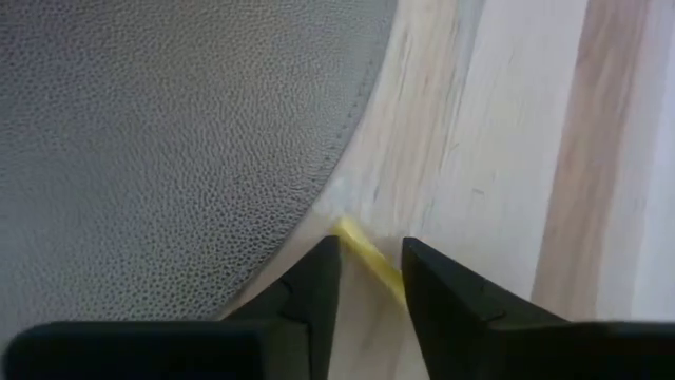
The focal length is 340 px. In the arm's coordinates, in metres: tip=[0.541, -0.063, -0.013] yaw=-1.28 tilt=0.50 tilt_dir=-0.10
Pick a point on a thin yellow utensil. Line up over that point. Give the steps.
Thin yellow utensil: at (364, 253)
Spot straight below the gripper: (368, 250)
Gap right in the picture ≈ -0.001 m
Gap up in the picture ≈ -0.001 m
Picture right, in the arm's axes = (cos(yaw), sin(yaw)) = (cos(-1.28), sin(-1.28)) = (0.287, -0.958)
Picture up, in the arm's axes = (-sin(yaw), cos(yaw)) = (0.958, 0.287)
Move = gap right × picture right + gap up × picture up = -0.001 × (0.287, -0.958) + (-0.001) × (0.958, 0.287) = (-0.001, 0.001) m
New position = tip + move = (0.541, -0.063) + (-0.001, 0.001) = (0.540, -0.062) m
Length of the move = √((-0.001)² + 0.001²) = 0.001 m
Lined up before the move (within 0.02 m)? 0.001 < 0.02, so yes
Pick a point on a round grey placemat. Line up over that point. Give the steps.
Round grey placemat: at (159, 138)
Spot straight below the gripper: (368, 250)
Gap right in the picture ≈ -0.066 m
Gap up in the picture ≈ 0.034 m
Picture right, in the arm's axes = (cos(yaw), sin(yaw)) = (cos(-1.28), sin(-1.28)) = (0.287, -0.958)
Picture up, in the arm's axes = (-sin(yaw), cos(yaw)) = (0.958, 0.287)
Move = gap right × picture right + gap up × picture up = -0.066 × (0.287, -0.958) + 0.034 × (0.958, 0.287) = (0.014, 0.073) m
New position = tip + move = (0.541, -0.063) + (0.014, 0.073) = (0.555, 0.010) m
Length of the move = √(0.014² + 0.073²) = 0.074 m
Lined up before the move (within 0.02 m)? 0.074 ≥ 0.02, so no
